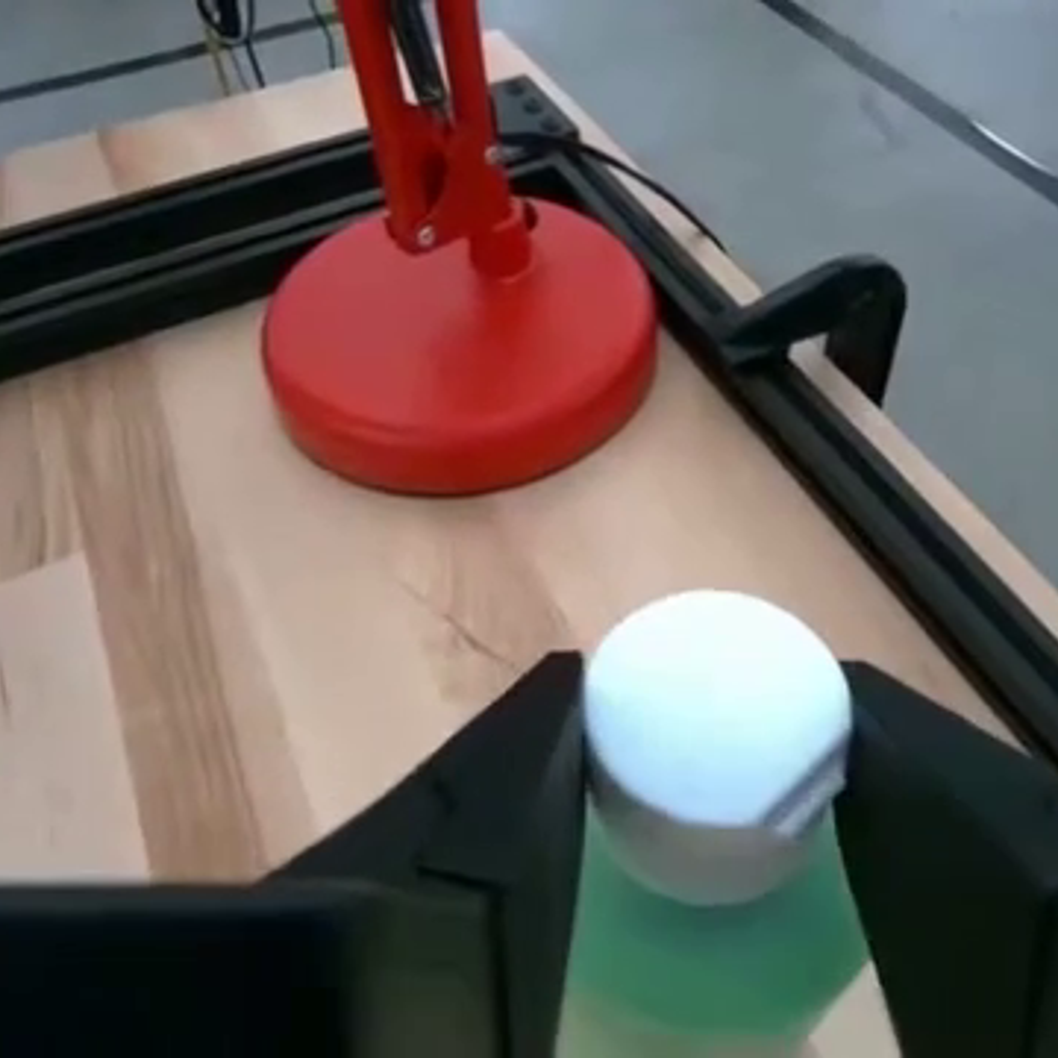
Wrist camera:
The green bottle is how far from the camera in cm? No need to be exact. 10
